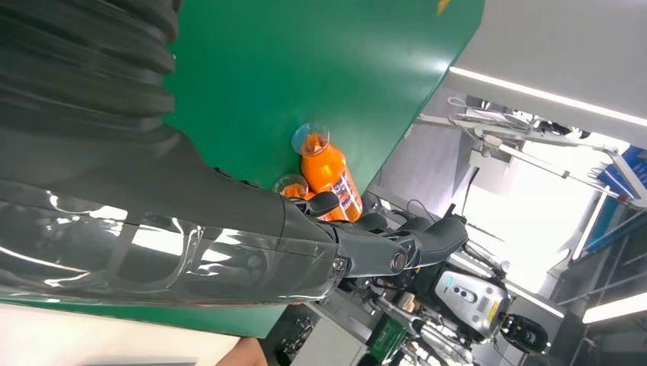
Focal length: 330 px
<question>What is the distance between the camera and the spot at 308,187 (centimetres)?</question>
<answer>58.5 centimetres</answer>
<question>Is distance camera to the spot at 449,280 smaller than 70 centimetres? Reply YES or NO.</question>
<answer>NO</answer>
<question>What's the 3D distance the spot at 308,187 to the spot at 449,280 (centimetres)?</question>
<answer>144.7 centimetres</answer>
